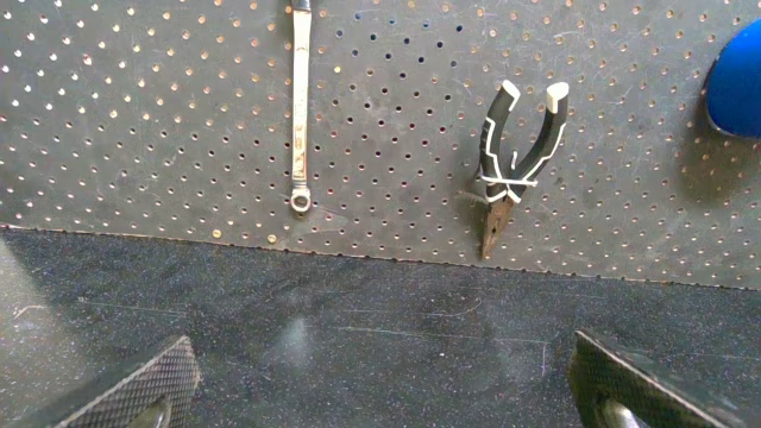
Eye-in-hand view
In the gripper frame, what is the left/right and up/down move toward the pegboard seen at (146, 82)? No need to be exact. Answer in a sentence.
Answer: Relative to where the gripper currently aims, the pegboard lies 20 centimetres left and 3 centimetres up.
How far forward must the end effector still travel before its fingertips come level with the pegboard? No need to be exact. Answer in a sentence.
Answer: Along where the gripper points, the separation between its tips and the pegboard is 24 centimetres.
